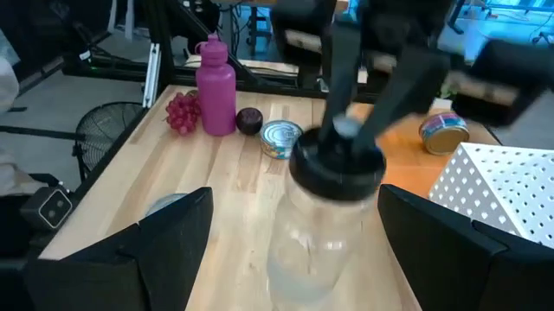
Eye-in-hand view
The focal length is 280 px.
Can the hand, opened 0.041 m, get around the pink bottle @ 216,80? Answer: nope
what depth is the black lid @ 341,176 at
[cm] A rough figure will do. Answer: 18 cm
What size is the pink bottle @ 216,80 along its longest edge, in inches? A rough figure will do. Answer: 8 in
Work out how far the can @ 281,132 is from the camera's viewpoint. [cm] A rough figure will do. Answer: 55 cm
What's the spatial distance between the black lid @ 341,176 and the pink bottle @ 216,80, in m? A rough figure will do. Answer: 0.39 m
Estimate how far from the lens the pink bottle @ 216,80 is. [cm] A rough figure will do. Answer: 50 cm
